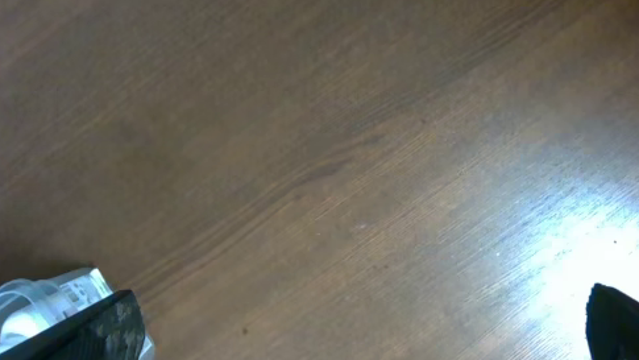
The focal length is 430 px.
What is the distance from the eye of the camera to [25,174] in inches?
17.20

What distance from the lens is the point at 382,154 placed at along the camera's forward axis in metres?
0.413

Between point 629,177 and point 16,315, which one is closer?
point 16,315

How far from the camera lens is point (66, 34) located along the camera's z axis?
427mm

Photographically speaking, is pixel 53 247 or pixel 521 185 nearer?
pixel 521 185

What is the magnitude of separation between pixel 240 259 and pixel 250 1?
0.251 metres

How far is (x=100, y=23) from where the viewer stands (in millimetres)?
424

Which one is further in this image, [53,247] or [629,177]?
[53,247]

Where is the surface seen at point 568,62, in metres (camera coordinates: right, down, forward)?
(0.244, -0.115, 0.396)

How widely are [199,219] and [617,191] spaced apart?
41.0cm

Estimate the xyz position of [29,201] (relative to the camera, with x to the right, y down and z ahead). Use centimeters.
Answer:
(-28.4, 2.0, 43.8)

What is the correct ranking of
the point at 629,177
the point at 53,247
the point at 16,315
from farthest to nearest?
1. the point at 53,247
2. the point at 629,177
3. the point at 16,315

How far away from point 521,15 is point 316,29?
20.0 centimetres

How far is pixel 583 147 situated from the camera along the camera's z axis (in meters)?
0.399

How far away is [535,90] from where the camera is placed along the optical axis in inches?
15.73

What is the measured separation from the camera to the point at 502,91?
0.402m

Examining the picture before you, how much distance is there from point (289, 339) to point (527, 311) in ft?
0.773

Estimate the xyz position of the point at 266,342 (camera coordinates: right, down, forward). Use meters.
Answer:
(-0.051, 0.158, 0.431)

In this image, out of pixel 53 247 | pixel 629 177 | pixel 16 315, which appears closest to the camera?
pixel 16 315

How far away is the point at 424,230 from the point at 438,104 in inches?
4.83

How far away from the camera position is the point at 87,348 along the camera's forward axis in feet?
0.241

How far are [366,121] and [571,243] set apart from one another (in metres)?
0.233

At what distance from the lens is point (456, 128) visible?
1.333 feet
